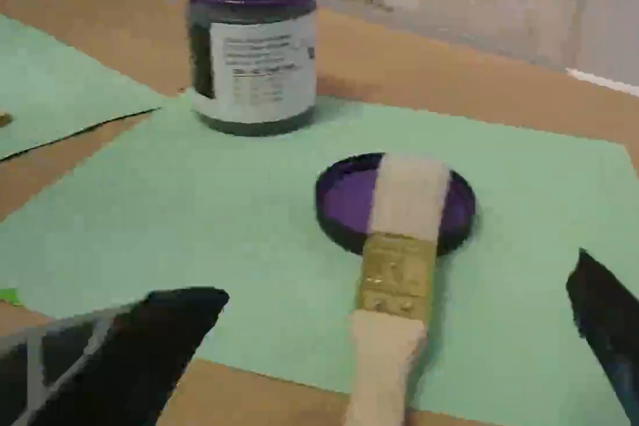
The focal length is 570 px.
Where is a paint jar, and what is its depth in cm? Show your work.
Position in the image: (252, 20)
Endpoints: (190, 53), (314, 53)
Span in pixels = 314 − 190 = 124 px
Actual span ≈ 6.7 cm
Depth = focal length × actual span / span in pixels = 570 × 6.7 / 124 = 30.8 cm
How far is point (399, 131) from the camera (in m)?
0.337
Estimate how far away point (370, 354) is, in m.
0.170
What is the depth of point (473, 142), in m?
0.331
